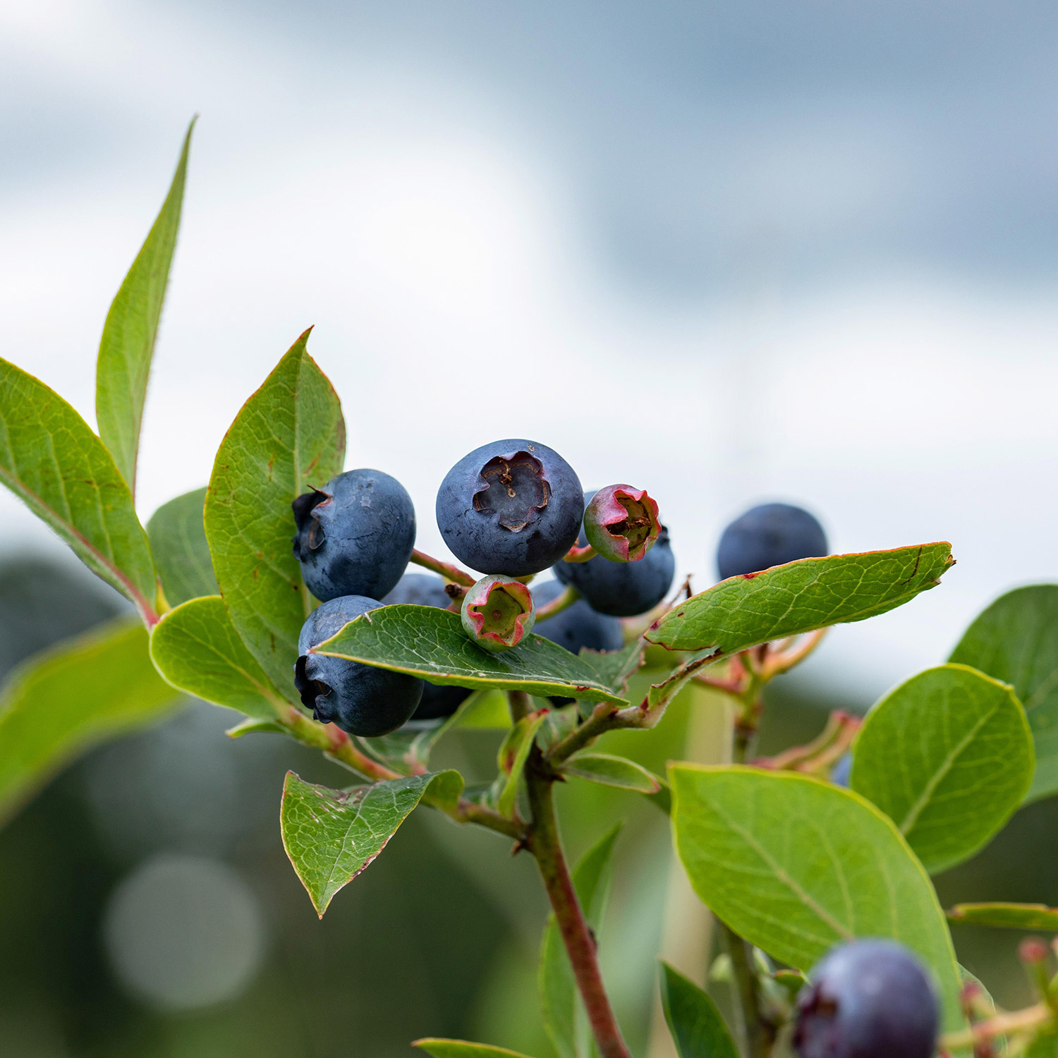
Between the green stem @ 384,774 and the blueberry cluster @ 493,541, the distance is 3cm.
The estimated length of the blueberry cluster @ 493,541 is 4cm.
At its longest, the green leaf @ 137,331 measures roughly 4cm.
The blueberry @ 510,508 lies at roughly 14cm from the camera.
